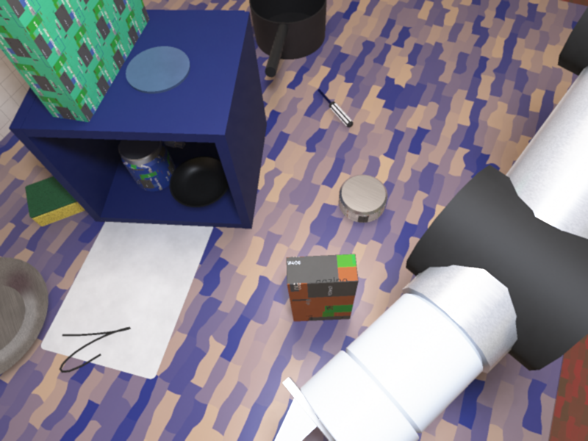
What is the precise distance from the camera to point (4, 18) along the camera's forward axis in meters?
0.444

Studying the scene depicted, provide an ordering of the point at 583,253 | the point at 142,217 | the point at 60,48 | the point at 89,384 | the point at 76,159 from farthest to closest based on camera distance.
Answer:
the point at 142,217 → the point at 76,159 → the point at 89,384 → the point at 60,48 → the point at 583,253

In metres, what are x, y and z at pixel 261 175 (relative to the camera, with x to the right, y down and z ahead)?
(-0.063, -0.087, 0.833)

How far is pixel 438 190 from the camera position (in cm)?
79.7

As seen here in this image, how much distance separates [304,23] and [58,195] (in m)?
0.596

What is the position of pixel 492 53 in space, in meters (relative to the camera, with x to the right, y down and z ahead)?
(0.441, -0.372, 0.963)

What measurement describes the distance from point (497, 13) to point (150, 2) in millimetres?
860

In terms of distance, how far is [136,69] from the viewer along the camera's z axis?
0.614 m

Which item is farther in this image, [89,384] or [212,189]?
[212,189]

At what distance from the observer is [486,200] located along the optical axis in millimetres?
286

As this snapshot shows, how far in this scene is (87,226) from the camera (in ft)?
2.617

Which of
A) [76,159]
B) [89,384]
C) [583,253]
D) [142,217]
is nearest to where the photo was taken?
[583,253]

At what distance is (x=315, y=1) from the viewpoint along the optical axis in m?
1.005

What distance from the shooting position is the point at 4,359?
26.50 inches

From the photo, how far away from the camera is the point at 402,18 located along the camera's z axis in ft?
3.392

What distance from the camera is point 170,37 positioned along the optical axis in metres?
0.650

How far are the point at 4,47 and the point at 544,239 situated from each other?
56.2 cm

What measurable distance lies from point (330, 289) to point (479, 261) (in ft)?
0.987

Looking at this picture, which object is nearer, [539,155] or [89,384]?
[539,155]

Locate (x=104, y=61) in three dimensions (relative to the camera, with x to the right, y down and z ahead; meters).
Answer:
(-0.256, -0.214, 0.582)

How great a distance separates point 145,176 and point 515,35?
34.29 inches

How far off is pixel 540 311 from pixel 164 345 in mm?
568

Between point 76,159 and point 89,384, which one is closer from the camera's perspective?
point 89,384
